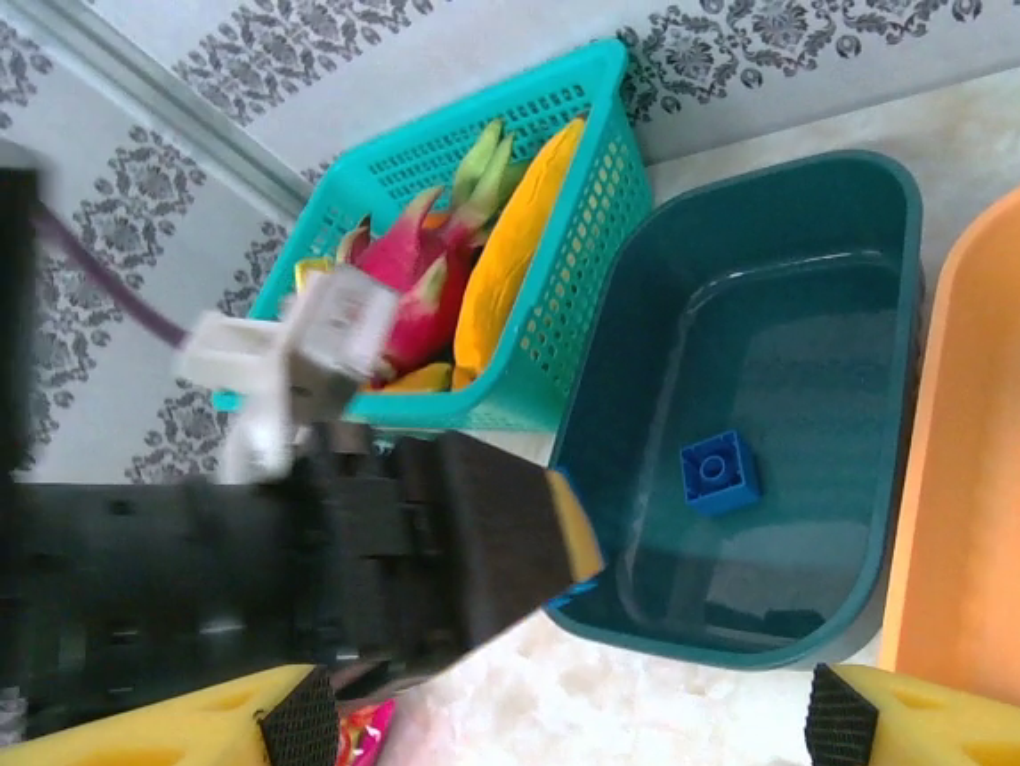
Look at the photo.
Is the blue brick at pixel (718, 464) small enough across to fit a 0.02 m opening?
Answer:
No.
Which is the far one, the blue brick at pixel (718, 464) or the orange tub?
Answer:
The blue brick.
